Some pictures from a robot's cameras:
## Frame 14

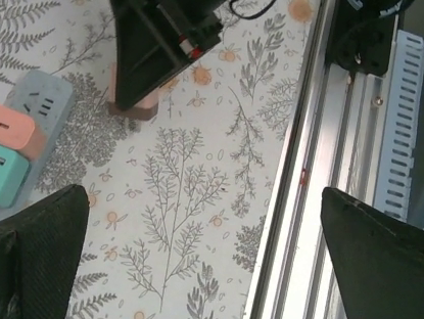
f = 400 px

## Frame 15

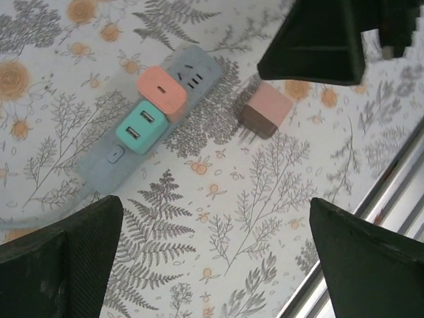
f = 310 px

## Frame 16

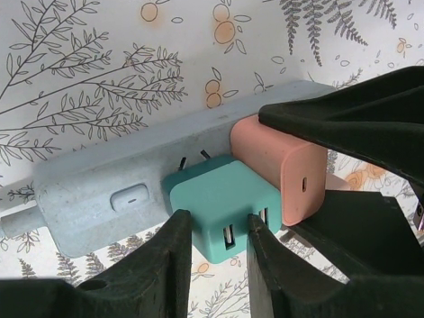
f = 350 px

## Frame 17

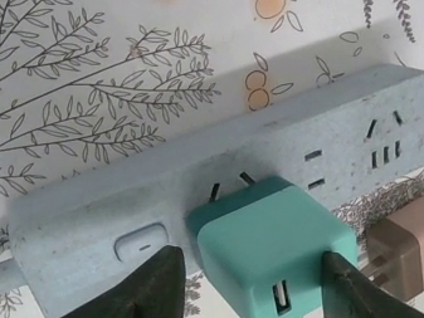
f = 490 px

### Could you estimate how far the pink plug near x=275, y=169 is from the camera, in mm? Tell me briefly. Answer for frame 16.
Depth: 154 millimeters.

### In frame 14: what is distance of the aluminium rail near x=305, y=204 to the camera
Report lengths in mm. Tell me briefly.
It's about 398 millimeters away.

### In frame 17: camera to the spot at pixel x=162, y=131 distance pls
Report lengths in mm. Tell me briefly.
Somewhere near 188 millimeters.

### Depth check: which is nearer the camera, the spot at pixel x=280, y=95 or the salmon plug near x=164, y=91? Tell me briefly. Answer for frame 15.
The salmon plug near x=164, y=91 is the nearer one.

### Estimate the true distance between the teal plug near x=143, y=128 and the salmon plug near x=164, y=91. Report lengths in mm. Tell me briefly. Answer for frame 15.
About 37 millimeters, straight-line.

